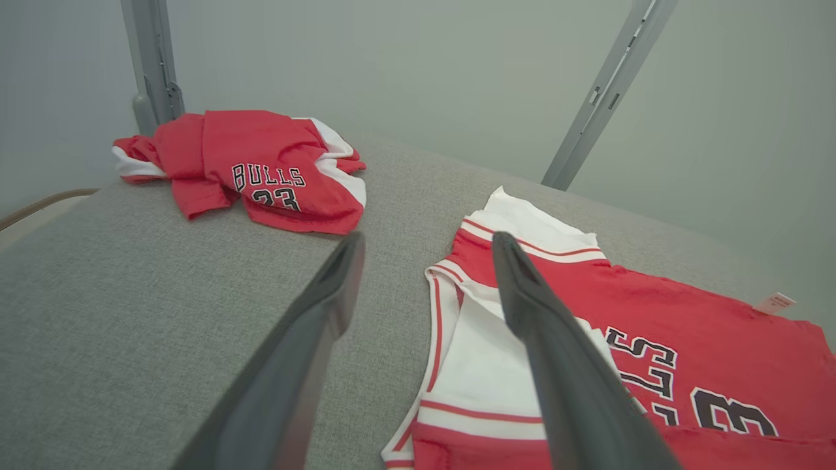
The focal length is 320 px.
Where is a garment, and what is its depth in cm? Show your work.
Pixel: (259, 155)
Opposite edges: (113, 152), (362, 180)
Size in pixels = √((362 - 113)² + (180 - 152)²) = 251 px
True size ≈ 23.7 cm
Depth = focal length · true size / size in pixels = 320 · 23.7 / 251 = 30.2 cm
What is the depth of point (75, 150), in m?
0.548
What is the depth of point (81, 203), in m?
0.272
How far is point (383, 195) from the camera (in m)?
0.356
